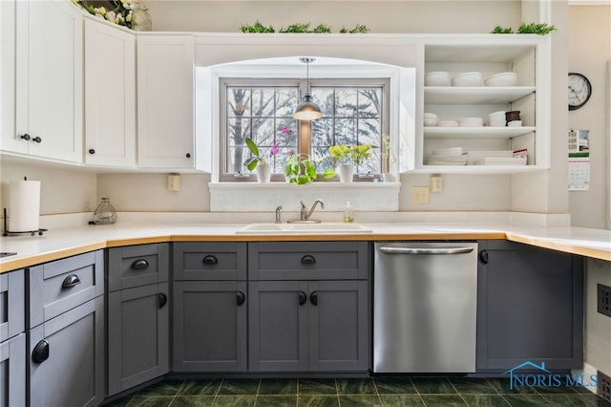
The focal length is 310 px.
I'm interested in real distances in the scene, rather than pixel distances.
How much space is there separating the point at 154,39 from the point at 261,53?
0.71m

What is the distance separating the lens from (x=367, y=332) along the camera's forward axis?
1.83 meters

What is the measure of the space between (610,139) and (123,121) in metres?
3.51

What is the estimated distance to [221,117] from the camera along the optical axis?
2.54 meters

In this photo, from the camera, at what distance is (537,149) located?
7.13 ft

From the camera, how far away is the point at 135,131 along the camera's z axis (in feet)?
6.90

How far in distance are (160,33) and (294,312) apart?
2.00 metres

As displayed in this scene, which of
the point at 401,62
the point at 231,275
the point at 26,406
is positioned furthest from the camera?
the point at 401,62

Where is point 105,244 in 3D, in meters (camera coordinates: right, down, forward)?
(-1.00, 0.20, 1.56)

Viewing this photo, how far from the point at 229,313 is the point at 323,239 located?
2.25 ft

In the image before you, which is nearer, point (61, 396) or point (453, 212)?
point (61, 396)

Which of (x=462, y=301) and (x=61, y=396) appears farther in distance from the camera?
(x=462, y=301)

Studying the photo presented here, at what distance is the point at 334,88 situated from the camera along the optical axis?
2.57m

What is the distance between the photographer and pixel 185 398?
5.69 ft

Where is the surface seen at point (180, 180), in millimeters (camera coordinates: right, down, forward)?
(-973, -183, 2445)

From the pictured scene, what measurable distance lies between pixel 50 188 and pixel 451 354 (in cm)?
270

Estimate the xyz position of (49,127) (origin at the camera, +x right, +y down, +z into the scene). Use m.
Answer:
(-1.33, -0.40, 1.63)

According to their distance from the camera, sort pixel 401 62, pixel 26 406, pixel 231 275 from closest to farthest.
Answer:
pixel 26 406
pixel 231 275
pixel 401 62

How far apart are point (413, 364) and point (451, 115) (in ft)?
6.04

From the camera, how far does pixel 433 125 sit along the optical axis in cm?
226

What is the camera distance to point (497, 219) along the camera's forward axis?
247 cm

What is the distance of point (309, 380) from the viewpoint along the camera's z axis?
1891 millimetres

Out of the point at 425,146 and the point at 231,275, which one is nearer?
the point at 231,275
